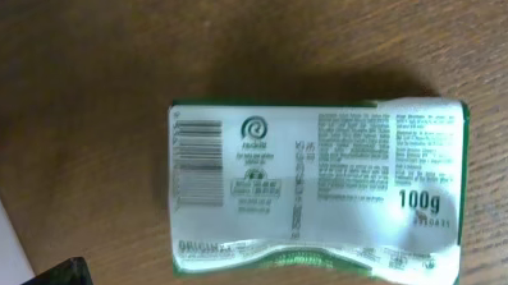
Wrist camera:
Determine the left-right offset of the green-and-white packet from the fingertips.

Right by 6 millimetres

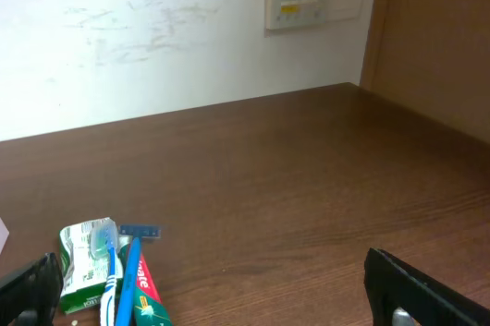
Determine the left-right offset of the small green-and-white Dettol carton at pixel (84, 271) from the fingertips.

Left by 108 millimetres

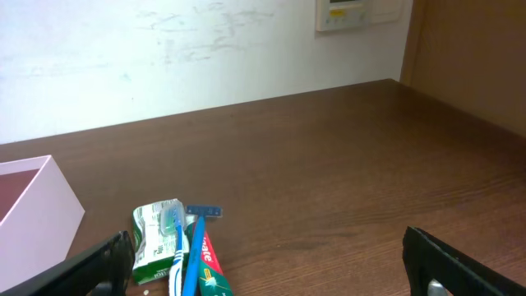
Determine the left-right offset of the toothpaste tube at pixel (210, 266) from the fingertips.

Left by 49 millimetres

